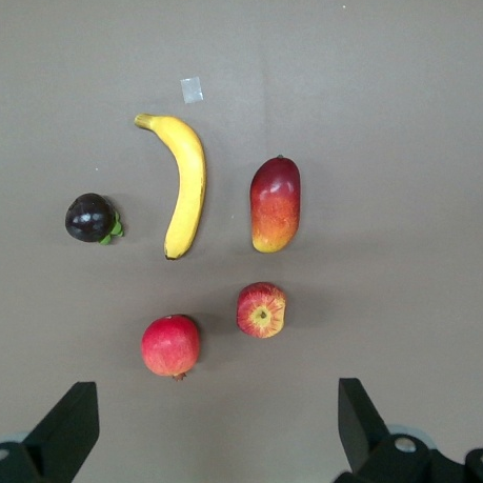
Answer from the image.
Give the 3D coordinates of the red pomegranate relative to the camera origin, in millimetres, with the axis convention x right, y up, z forward. [-96, -139, 513]
Identify the apple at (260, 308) and give its position relative to the camera as x, y, z in millimetres, using the axes x right, y up, z forward. [18, -93, 516]
Suppose the camera sits at the origin with axes x right, y up, z forward. Where, in millimetres, is the yellow banana? [-86, 123, 502]
